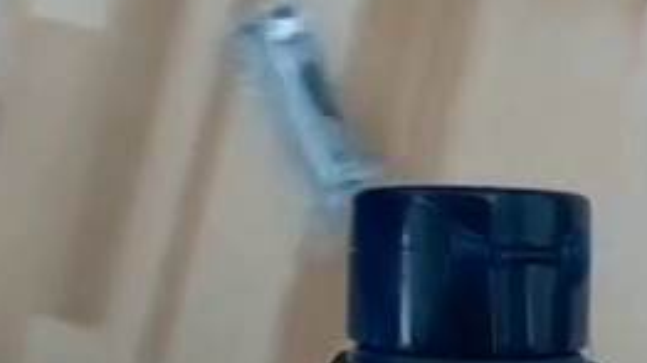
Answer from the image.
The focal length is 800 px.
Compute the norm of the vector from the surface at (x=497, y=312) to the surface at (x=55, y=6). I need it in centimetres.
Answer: 25.2 centimetres.
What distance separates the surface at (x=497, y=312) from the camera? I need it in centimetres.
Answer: 8.2 centimetres.
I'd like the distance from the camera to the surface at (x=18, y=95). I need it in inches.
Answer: 11.6 inches.
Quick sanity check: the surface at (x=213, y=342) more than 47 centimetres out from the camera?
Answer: No.
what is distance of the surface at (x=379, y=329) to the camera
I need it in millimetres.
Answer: 87 millimetres.
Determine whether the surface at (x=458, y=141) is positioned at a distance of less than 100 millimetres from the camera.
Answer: No.
